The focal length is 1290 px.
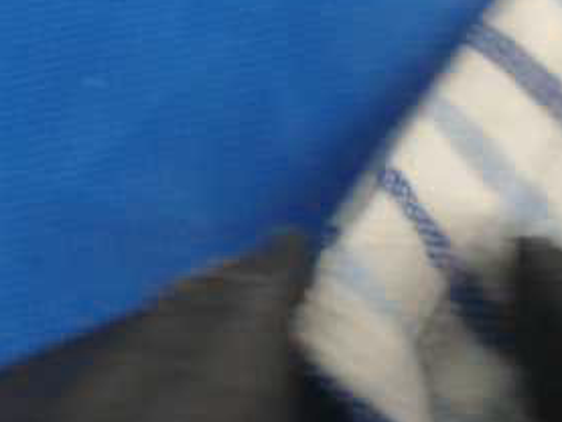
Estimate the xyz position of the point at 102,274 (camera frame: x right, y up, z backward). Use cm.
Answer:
(-2.2, -0.8, -16.1)

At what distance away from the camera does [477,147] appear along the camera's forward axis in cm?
17.2

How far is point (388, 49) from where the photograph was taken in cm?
17.1

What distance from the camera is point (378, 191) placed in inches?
6.70

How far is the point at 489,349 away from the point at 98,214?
53mm

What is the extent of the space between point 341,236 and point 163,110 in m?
0.028

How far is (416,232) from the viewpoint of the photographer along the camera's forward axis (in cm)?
17.0

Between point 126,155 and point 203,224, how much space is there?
0.046 feet

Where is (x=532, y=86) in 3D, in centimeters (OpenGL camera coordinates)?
(3.4, 1.7, -17.3)

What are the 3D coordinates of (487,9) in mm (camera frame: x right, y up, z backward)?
(28, 27, -173)

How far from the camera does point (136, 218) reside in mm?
164

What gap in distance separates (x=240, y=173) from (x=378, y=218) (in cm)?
1.9

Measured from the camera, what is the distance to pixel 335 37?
0.172m

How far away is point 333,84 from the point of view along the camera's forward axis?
0.170 metres

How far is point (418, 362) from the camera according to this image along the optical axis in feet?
0.547

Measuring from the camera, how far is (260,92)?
6.69 inches

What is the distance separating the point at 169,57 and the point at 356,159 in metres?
0.029
